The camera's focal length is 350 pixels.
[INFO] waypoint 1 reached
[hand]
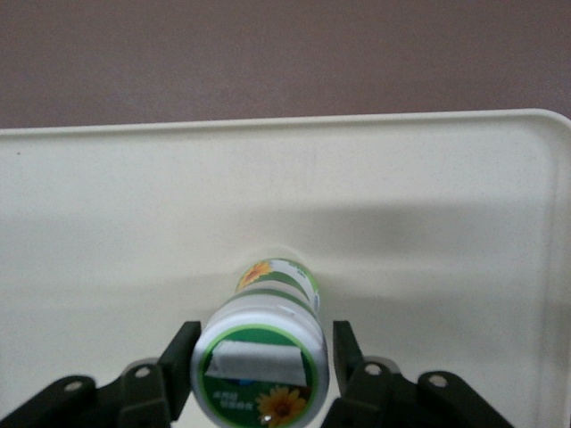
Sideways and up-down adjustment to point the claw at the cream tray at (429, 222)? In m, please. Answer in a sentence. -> The end effector points straight at the cream tray at (429, 222) after shifting 0.092 metres right and 0.042 metres up.
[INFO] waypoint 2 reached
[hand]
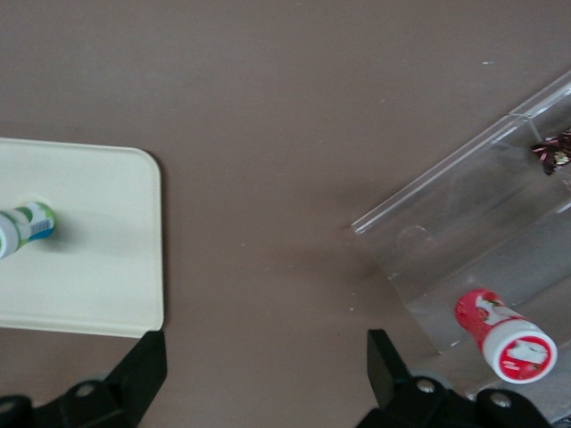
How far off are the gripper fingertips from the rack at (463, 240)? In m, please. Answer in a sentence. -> Measured at the fingertips, my distance to the rack at (463, 240) is 0.379 metres.
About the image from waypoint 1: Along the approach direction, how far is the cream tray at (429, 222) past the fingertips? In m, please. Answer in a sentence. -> The fingertips would draw level with the cream tray at (429, 222) after a forward move of 0.055 metres.
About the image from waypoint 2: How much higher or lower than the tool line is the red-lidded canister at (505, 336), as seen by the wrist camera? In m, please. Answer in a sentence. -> According to the wrist camera, the red-lidded canister at (505, 336) sits relative to the claw's center line at 0.071 metres down.
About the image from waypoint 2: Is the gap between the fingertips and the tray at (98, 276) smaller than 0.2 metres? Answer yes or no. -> No.
